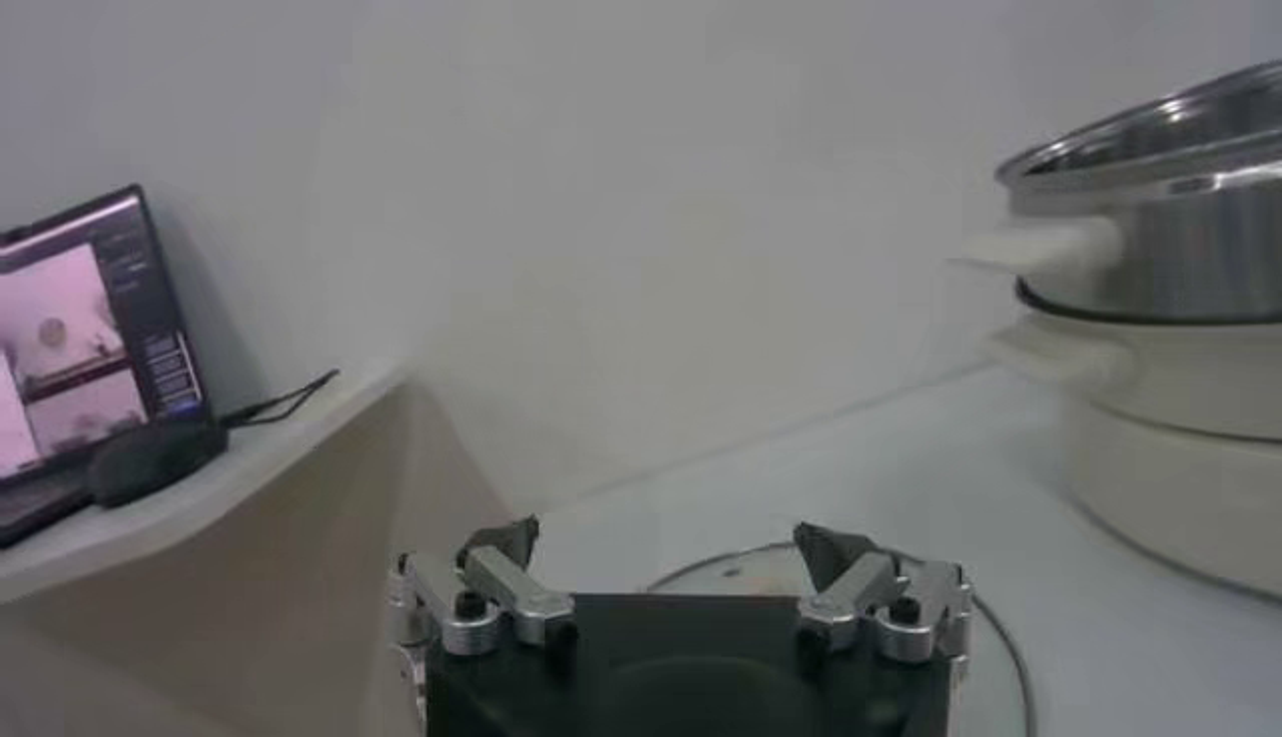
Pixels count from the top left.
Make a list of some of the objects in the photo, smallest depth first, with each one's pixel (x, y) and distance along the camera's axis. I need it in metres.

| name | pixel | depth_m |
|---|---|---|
| white steamer pot | [1204, 379] | 0.289 |
| white steamer pot | [1204, 503] | 0.313 |
| black computer mouse | [137, 463] | 0.460 |
| black laptop | [95, 343] | 0.639 |

